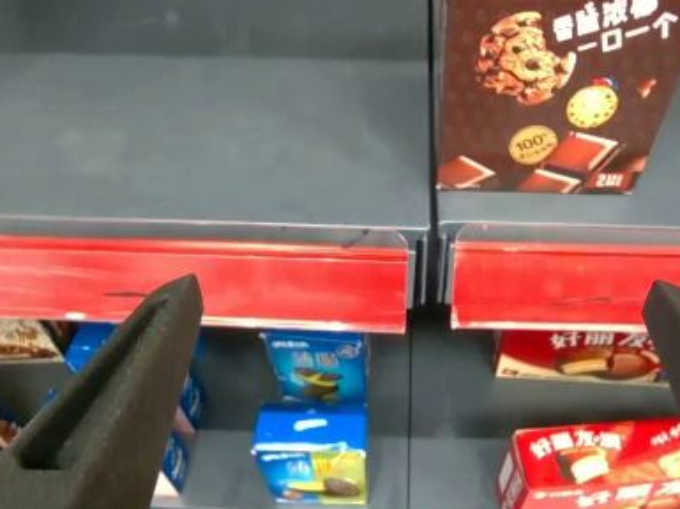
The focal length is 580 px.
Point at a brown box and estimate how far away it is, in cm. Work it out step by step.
Position in the image: (562, 64)
Endpoints: (442, 94), (672, 94)
Apparent size = 672 - 442 = 230 px
Real size: about 9.0 cm
Distance = focal length * real size / apparent size = 580 * 9.0 / 230 = 22.7 cm
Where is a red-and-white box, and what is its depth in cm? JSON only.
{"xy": [594, 474], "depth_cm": 52.0}
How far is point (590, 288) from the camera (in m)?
0.27
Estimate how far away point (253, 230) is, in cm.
26.2
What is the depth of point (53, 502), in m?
0.07
